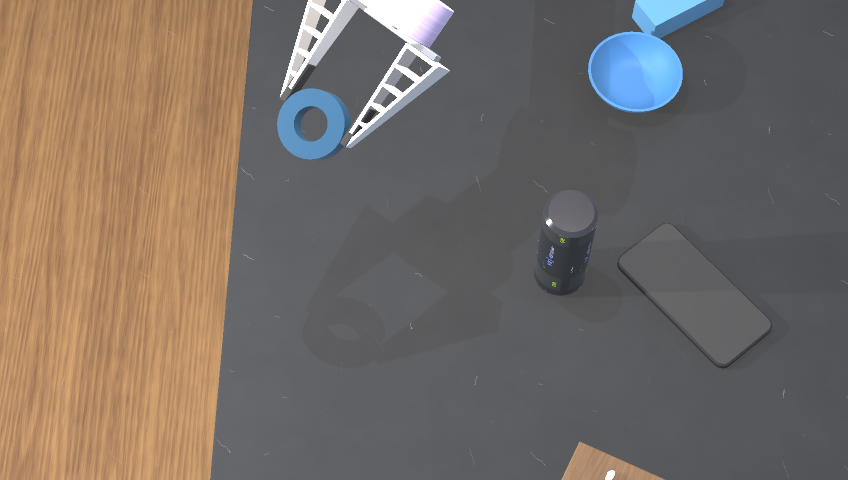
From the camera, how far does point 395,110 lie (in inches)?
71.13

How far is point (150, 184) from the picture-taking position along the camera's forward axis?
9.236 feet

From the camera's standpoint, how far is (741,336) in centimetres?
205.1

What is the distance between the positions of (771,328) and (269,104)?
1.907ft

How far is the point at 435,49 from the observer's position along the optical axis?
7.263 ft

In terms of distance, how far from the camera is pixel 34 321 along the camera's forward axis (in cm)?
271.1

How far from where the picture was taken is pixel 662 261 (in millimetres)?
2089

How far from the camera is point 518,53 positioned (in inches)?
87.18

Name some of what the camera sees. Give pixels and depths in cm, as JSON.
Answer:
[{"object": "bowl", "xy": [635, 72], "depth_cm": 220.2}, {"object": "can", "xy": [565, 242], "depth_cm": 197.0}]

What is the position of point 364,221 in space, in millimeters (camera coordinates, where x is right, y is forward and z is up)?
(-62, 2110, 19)

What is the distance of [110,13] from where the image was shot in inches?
116.04

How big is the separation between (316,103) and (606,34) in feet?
1.715

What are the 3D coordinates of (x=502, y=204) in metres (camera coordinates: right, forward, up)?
(0.082, 2.125, 0.037)

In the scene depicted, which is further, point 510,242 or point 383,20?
point 510,242

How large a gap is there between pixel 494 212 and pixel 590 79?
18.3cm

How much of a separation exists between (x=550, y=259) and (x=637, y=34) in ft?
1.054

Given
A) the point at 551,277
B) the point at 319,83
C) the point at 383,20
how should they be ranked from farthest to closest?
the point at 319,83
the point at 551,277
the point at 383,20

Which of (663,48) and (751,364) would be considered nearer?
(751,364)
